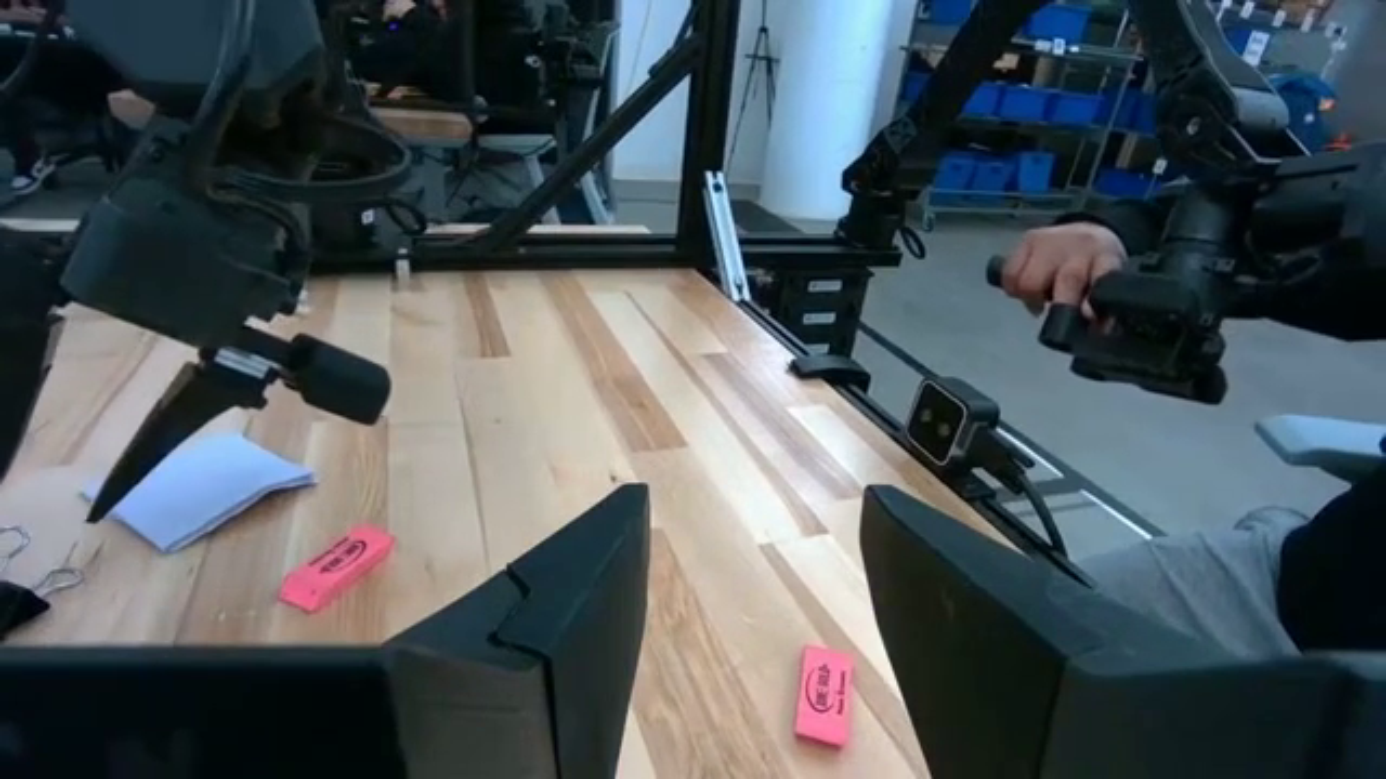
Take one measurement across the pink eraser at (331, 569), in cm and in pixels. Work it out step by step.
Actual size: about 4.8 cm
Endpoints: (290, 603), (381, 530)
Size in the image = sqrt((381 - 290)^2 + (603 - 530)^2) = 117 px
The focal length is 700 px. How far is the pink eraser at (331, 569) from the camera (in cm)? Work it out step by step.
Depth = focal length * actual size / size in the image = 700 * 4.8 / 117 = 28.7 cm
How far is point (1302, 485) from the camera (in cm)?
201.1
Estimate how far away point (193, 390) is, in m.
0.276
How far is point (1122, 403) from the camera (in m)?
2.417
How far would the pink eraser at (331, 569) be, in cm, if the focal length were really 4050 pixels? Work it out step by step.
Depth = focal length * actual size / size in the image = 4050 * 4.8 / 117 = 166.2 cm
